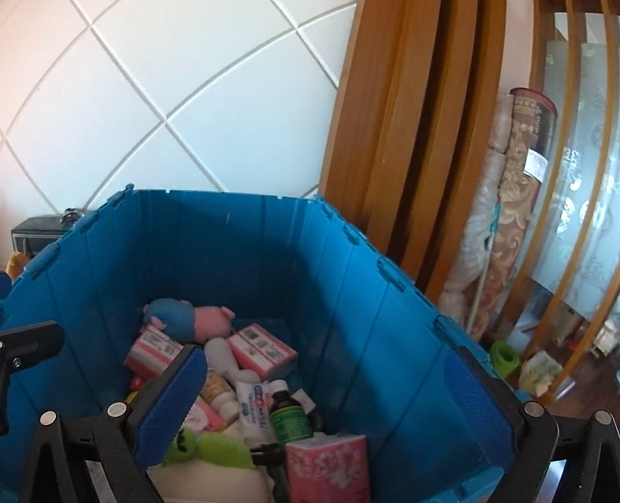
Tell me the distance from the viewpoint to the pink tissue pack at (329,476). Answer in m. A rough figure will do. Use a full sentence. From the lens, the pink tissue pack at (329,476) is about 0.22 meters away.
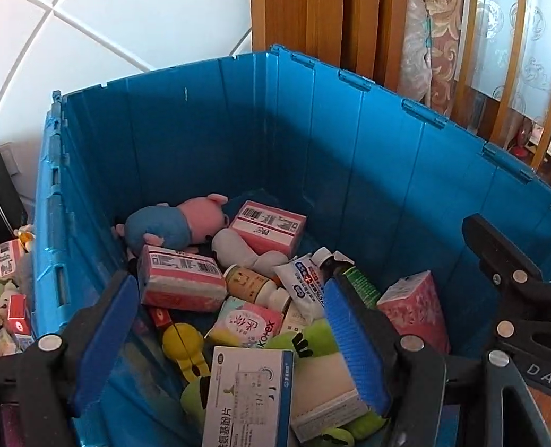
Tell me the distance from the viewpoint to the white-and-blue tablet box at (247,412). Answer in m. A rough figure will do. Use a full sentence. From the lens, the white-and-blue tablet box at (247,412) is about 0.23 meters away.
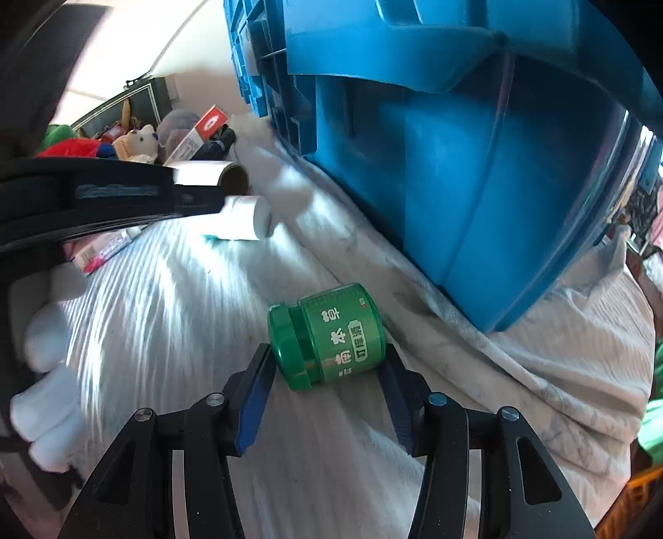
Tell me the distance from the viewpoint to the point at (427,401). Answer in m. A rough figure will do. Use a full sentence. From the lens, the point at (427,401) is about 0.07 meters away.
